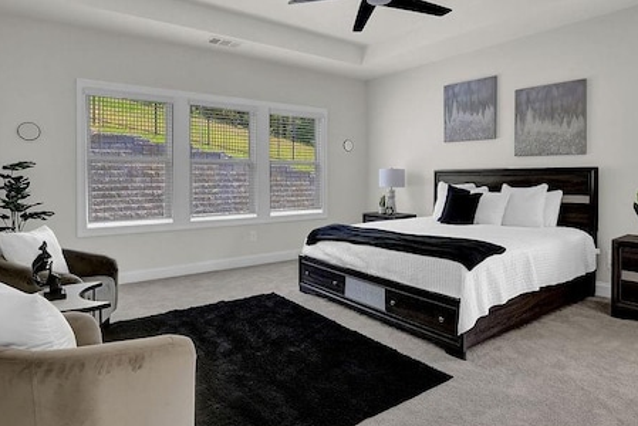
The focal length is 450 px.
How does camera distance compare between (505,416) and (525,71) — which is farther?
(525,71)

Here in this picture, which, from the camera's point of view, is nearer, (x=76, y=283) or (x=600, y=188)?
(x=76, y=283)

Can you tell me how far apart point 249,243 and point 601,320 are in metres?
4.04

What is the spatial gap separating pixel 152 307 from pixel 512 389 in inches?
122

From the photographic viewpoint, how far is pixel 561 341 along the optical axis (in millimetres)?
3129

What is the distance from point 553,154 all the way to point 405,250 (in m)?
2.36

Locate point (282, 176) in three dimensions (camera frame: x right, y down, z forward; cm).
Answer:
(-49, -51, 627)

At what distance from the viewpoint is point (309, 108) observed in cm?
633

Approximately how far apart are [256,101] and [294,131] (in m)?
0.73

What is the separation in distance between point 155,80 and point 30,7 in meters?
1.29

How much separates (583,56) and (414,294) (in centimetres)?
309

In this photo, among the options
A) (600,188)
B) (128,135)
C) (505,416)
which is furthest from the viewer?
(128,135)

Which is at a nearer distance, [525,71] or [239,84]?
[525,71]

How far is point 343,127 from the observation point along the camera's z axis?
6.75 meters

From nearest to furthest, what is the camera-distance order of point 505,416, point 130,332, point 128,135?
point 505,416 → point 130,332 → point 128,135

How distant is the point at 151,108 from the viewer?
206 inches

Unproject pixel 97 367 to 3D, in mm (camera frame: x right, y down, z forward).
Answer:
(-666, 463, 1454)

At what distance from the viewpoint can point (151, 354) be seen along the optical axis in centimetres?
157

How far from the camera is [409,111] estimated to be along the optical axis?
6.25 meters

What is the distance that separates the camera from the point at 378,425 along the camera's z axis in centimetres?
221

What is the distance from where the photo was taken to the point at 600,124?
4175 mm

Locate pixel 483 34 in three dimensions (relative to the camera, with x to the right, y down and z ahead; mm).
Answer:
(1813, -1961, 4703)

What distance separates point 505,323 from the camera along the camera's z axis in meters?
3.24
